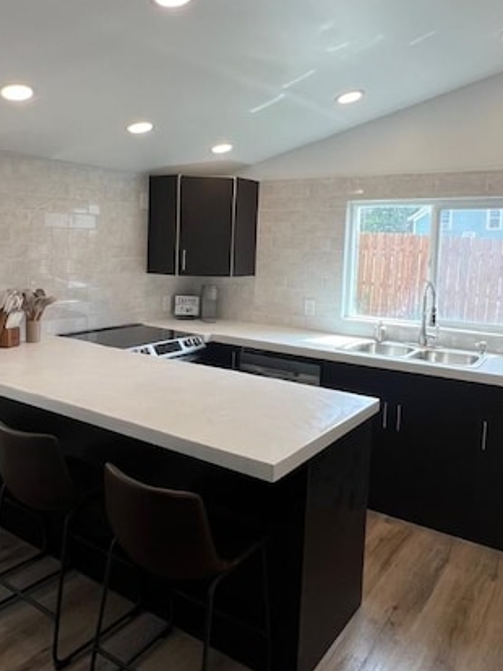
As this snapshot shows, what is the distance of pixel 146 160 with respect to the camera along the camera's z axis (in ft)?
12.1

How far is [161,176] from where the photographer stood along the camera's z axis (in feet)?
13.0

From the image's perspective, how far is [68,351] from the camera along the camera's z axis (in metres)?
2.95

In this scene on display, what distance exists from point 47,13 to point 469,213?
8.68 ft

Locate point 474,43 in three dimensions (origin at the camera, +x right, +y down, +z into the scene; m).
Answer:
(1.07, -1.43, 2.76)

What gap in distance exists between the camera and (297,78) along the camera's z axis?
2.80 m

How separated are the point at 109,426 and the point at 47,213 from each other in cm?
193

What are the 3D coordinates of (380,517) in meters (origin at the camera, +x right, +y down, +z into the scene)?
(0.70, 0.99, 3.34)

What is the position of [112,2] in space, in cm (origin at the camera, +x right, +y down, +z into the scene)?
(-47, -113, 181)

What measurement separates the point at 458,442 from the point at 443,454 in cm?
10

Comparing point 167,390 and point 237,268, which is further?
point 237,268

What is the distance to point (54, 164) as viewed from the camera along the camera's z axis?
3.31 metres

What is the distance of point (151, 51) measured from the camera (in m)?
2.21

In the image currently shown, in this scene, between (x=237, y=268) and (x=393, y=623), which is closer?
(x=393, y=623)

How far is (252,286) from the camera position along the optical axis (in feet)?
14.4

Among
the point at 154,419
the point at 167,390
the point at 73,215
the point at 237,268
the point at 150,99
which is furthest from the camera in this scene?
the point at 237,268

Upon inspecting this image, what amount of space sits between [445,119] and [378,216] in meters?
0.71

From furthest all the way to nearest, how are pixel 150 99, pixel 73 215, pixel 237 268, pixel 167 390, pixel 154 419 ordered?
1. pixel 237 268
2. pixel 73 215
3. pixel 150 99
4. pixel 167 390
5. pixel 154 419

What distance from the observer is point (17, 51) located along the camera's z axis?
78.9 inches

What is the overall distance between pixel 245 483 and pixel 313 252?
2.41 meters

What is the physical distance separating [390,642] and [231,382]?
1141 millimetres

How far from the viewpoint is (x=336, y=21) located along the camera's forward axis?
2.24 m

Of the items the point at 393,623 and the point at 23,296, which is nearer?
the point at 393,623
